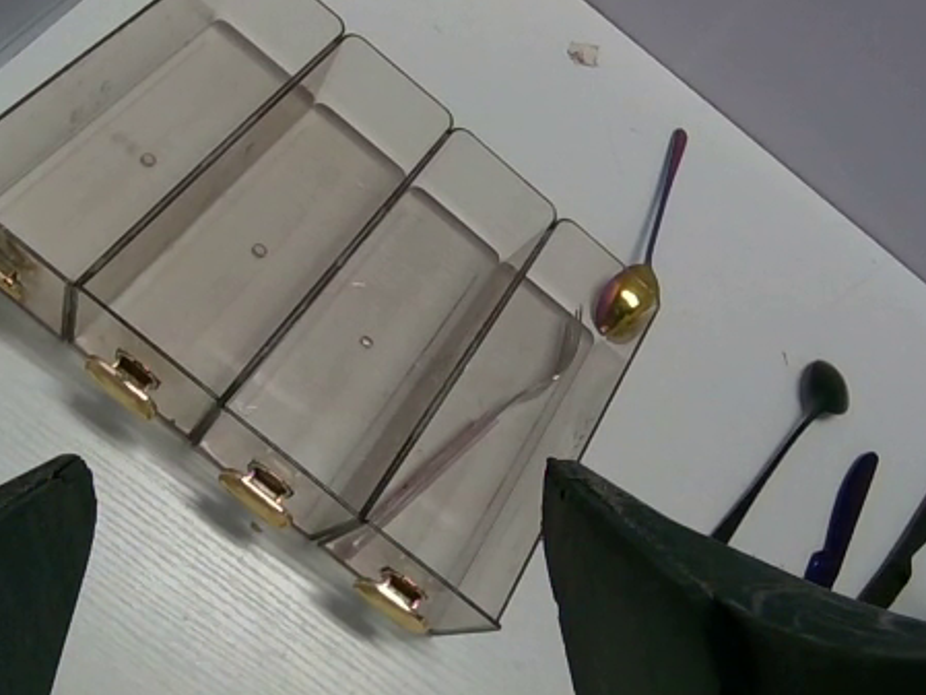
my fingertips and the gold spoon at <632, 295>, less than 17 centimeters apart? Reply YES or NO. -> NO.
